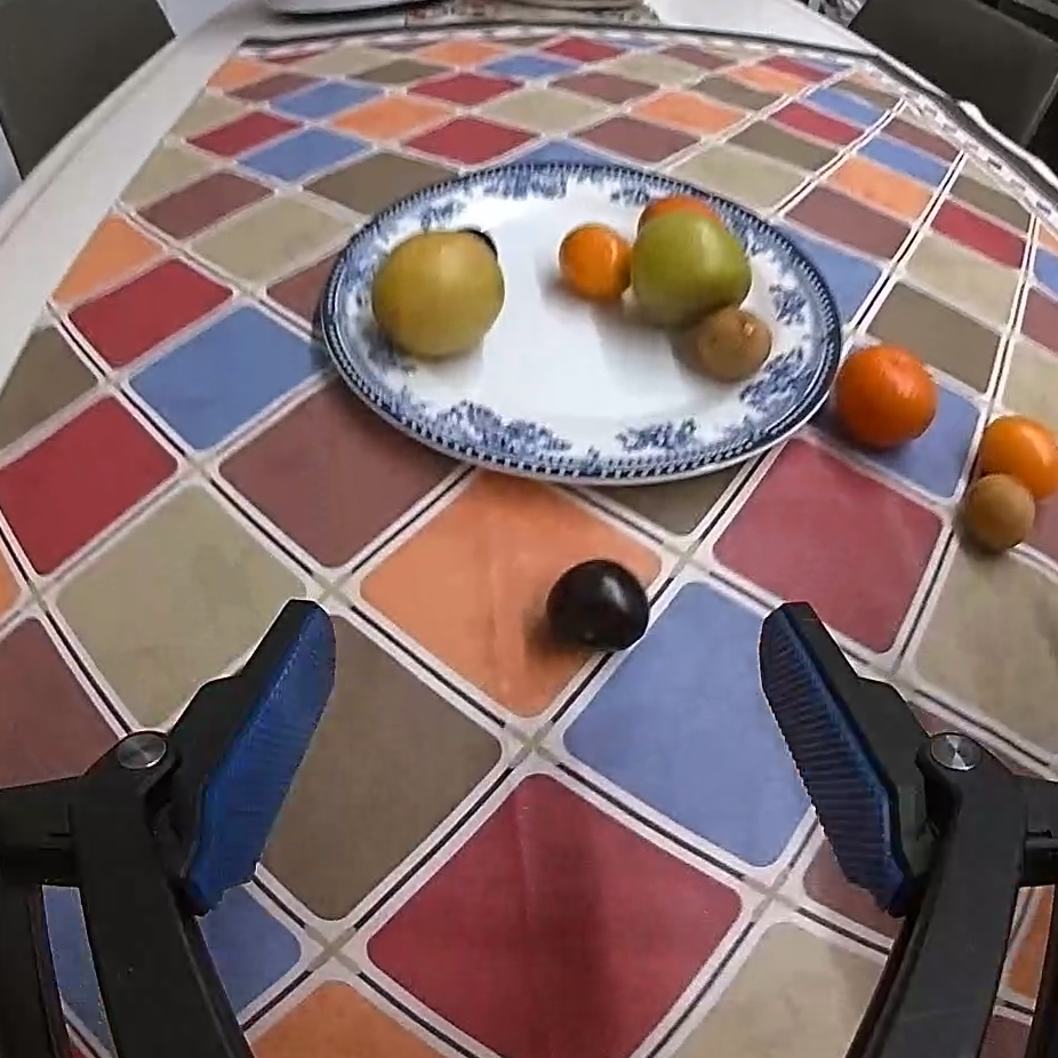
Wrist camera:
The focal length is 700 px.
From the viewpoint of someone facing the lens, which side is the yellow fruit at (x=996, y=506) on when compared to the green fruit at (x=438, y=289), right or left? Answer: left
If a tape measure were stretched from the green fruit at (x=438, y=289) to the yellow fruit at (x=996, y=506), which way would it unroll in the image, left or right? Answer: right
